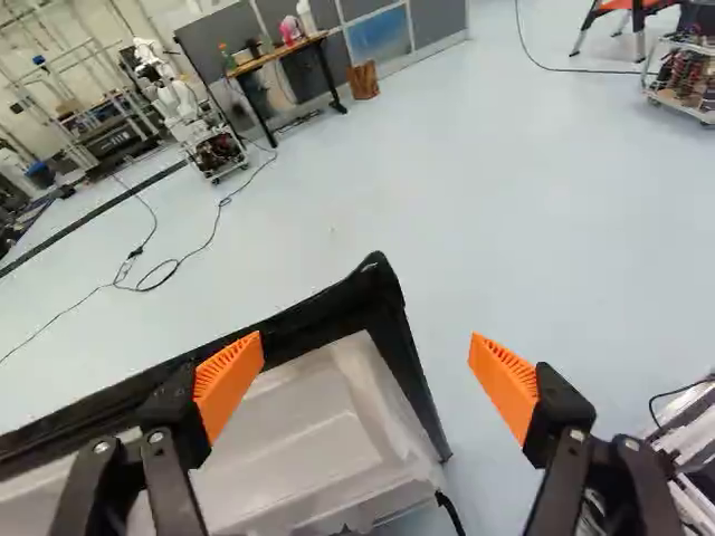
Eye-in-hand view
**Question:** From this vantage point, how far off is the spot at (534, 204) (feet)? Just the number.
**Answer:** 4.4

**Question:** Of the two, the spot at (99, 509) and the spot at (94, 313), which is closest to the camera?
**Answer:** spot at (99, 509)

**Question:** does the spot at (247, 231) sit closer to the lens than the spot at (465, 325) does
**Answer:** no

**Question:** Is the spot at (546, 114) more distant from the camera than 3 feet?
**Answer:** yes

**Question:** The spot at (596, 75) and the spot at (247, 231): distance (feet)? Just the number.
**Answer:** 9.8

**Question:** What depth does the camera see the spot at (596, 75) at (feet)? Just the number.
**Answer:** 6.8

